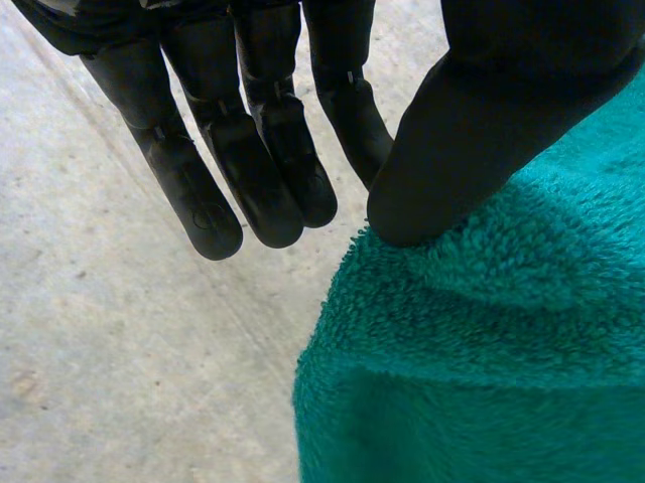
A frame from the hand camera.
**Give the depth of the spot at pixel column 263, row 389 relative to the camera. (Unit: metres)**
0.53 metres.

**Give the depth of the spot at pixel column 232, row 315 relative to the camera. (Unit: metres)**
0.54 metres.

**Give the depth of the spot at pixel column 80, row 204 relative to the camera. (Unit: metres)**
0.53 metres.

**Give the depth of the spot at pixel column 244, row 269 relative to the camera. (Unit: metres)**
0.57 metres.

**Give the depth of the spot at pixel column 20, row 228 relative to the camera. (Unit: metres)**
0.51 metres.

**Give the depth of the spot at pixel column 82, row 223 relative to the camera. (Unit: metres)**
0.53 metres.

